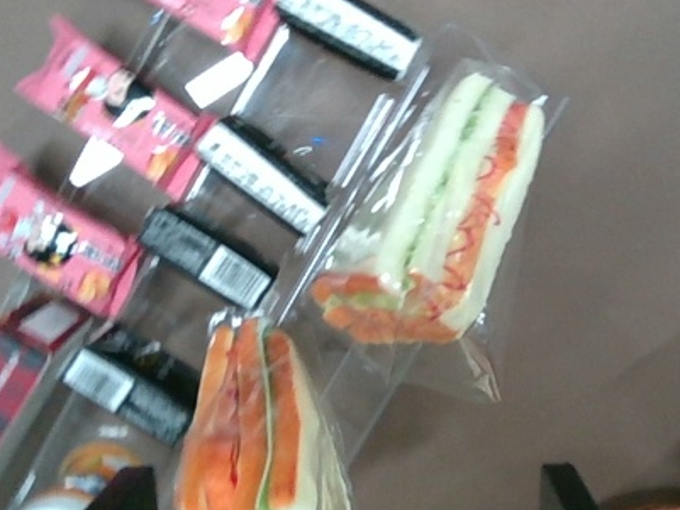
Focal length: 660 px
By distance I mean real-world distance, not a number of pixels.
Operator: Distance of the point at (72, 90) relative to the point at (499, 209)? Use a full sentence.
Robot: The real-world distance between the point at (499, 209) and the point at (72, 90) is approximately 27.8 cm.
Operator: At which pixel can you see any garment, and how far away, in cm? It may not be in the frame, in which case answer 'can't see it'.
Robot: can't see it
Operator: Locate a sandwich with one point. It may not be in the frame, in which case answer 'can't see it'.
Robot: (436, 226)
